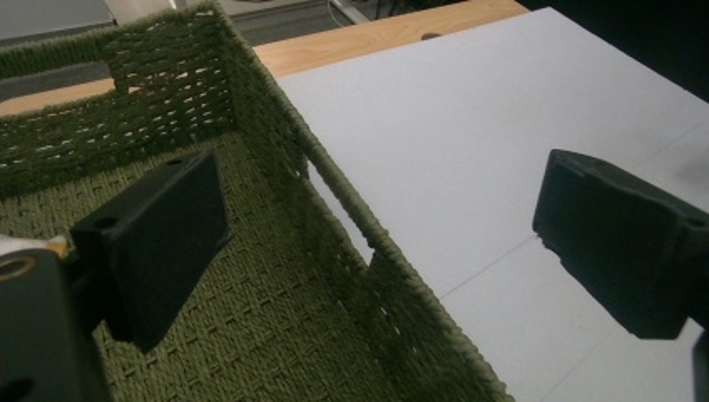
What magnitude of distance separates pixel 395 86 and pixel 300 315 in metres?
0.297

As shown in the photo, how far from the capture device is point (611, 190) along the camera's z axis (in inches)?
2.86

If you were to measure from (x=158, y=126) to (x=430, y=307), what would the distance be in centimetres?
28.1

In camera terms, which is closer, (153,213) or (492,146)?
(153,213)

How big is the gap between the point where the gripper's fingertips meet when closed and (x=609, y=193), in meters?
0.058

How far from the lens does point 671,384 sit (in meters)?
0.265

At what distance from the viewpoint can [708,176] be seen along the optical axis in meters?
0.414

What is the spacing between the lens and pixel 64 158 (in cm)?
28.2

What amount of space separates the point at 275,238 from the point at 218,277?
0.166 ft

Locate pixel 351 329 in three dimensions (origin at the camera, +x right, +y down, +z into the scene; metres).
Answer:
(-0.002, 0.089, 0.252)

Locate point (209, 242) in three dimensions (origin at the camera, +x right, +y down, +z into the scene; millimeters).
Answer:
(-35, 10, 86)

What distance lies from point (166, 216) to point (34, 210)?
290 mm

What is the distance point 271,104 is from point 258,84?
20mm

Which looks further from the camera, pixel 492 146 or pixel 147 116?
pixel 492 146

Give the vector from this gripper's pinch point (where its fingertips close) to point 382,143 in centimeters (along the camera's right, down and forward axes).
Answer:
(2.4, -5.5, 26.6)

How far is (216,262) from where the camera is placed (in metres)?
0.269

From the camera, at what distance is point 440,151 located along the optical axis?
37.7 cm

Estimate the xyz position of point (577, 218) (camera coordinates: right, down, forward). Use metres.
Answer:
(0.050, 0.004, 0.082)

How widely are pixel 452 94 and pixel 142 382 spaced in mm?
408

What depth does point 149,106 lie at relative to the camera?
298 millimetres

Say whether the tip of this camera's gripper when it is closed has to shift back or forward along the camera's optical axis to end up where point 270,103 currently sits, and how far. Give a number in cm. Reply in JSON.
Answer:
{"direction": "forward", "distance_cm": 12.8}

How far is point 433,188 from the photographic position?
346 mm

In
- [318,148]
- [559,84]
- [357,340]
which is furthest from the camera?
[559,84]

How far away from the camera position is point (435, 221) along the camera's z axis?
1.057 ft

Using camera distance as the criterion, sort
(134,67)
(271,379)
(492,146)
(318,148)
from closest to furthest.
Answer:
1. (318,148)
2. (271,379)
3. (134,67)
4. (492,146)

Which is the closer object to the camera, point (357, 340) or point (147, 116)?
point (357, 340)

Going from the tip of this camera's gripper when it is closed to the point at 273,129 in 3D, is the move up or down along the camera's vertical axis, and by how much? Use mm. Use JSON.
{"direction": "up", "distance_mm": 45}
